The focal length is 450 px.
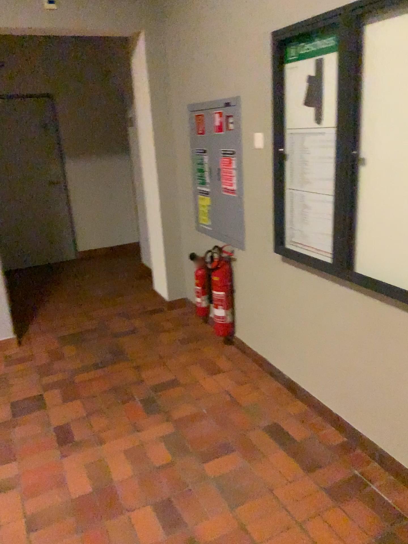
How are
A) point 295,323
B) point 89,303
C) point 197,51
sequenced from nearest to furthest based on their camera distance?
point 295,323, point 197,51, point 89,303

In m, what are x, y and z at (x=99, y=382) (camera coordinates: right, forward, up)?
(-0.68, 2.98, -0.77)

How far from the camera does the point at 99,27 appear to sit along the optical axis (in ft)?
10.8

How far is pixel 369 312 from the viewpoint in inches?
79.6

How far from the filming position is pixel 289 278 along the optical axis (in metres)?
2.59

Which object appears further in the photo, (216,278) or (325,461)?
(216,278)

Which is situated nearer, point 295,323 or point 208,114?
point 295,323

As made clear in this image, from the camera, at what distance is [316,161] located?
2.16 metres

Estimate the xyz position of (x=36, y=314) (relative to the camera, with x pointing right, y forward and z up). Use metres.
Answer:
(-1.53, 4.14, -0.45)

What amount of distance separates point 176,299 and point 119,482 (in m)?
2.14

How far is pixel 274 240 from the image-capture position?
8.71 feet

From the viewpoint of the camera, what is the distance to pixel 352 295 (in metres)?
2.10

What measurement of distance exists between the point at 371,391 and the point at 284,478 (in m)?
0.57

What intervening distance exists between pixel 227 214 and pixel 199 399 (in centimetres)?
125

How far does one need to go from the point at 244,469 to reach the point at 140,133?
278 centimetres

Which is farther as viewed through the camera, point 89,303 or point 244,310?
point 89,303

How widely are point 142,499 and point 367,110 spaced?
1935 millimetres

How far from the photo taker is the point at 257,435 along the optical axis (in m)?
2.40

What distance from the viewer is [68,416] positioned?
2.64 meters

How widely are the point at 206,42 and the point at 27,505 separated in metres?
2.85

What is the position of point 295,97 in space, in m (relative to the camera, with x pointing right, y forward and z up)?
(0.45, 2.21, 0.82)

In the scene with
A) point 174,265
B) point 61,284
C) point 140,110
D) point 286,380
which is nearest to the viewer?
point 286,380

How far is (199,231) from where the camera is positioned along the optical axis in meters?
3.66
